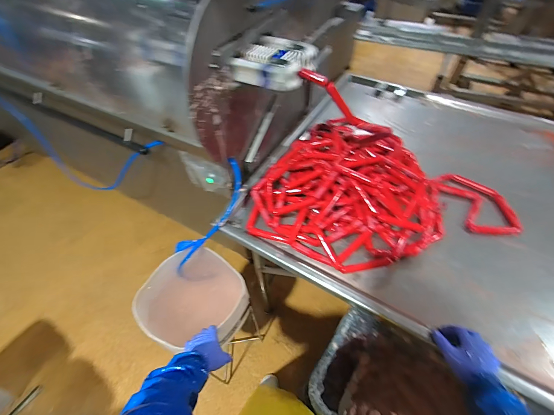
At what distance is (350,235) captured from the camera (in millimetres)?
814

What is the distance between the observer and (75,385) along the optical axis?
1338 millimetres

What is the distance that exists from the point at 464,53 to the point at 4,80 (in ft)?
9.766

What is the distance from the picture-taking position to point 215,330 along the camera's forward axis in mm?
738

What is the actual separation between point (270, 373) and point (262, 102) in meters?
1.253

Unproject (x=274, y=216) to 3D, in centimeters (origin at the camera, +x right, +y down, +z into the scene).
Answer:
(-0.7, 2.8, 85.4)

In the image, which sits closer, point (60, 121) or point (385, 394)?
point (385, 394)

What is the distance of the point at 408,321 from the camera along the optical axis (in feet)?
2.203

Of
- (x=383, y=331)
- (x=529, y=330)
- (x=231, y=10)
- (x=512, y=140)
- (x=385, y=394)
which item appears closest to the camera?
(x=231, y=10)

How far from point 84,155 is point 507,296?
1.808m

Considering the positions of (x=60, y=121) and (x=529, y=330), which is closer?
(x=529, y=330)

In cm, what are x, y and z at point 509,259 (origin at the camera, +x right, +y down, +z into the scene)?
(69.1, 15.6, 79.3)

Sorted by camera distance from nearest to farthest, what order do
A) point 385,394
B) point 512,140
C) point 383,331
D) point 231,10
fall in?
1. point 231,10
2. point 385,394
3. point 383,331
4. point 512,140

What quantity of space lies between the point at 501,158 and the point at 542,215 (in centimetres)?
29.0

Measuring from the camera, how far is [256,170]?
999 millimetres

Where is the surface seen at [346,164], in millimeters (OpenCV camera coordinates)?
(241, -150, 928)

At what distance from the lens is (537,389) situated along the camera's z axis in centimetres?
57.6

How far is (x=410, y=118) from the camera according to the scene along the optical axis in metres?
1.355

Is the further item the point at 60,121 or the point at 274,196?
the point at 60,121

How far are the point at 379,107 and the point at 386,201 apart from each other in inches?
30.92

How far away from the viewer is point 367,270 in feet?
2.515

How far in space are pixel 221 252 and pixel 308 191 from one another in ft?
2.684

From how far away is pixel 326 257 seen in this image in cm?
77.3
